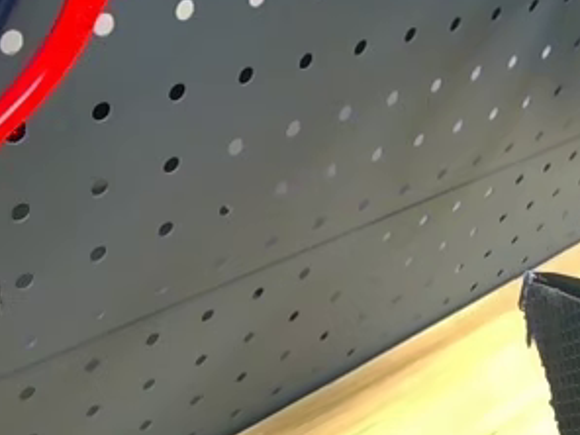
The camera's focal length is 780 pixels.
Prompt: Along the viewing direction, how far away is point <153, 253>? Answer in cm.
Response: 23.7

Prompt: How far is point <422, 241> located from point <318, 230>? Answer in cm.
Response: 8.1

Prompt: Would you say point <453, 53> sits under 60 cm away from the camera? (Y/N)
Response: Y

